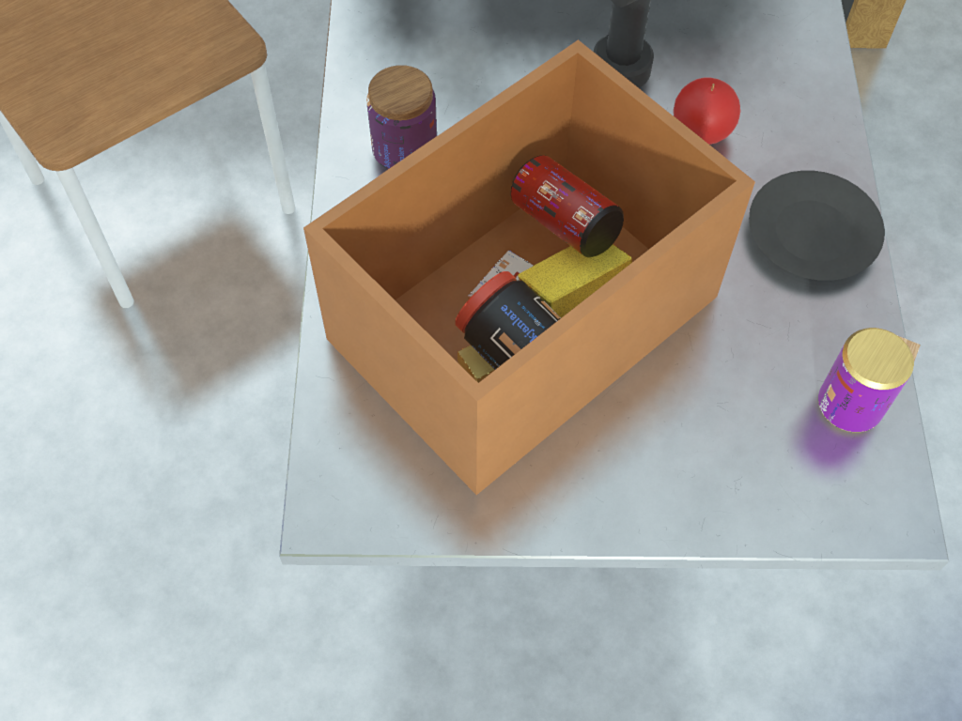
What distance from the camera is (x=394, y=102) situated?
1417mm

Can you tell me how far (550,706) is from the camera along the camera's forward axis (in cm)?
200.5

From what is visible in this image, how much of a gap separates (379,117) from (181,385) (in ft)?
3.387

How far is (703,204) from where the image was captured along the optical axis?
1302 mm

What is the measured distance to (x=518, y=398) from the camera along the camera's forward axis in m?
1.177

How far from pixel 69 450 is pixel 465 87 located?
3.659 ft

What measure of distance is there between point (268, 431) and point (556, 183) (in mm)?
1090

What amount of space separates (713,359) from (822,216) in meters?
0.250

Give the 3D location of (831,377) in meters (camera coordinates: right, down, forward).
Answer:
(0.378, 0.019, 1.298)

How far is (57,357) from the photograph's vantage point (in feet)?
7.623

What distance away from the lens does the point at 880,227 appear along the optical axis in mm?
1450

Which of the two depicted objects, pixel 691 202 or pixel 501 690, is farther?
pixel 501 690

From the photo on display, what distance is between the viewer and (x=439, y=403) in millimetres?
1199

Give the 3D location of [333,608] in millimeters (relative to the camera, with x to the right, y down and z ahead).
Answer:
(-254, 430, 2084)

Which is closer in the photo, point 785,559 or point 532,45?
point 785,559

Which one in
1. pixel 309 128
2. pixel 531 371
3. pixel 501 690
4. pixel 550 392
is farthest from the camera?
pixel 309 128

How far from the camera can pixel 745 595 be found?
210.0cm
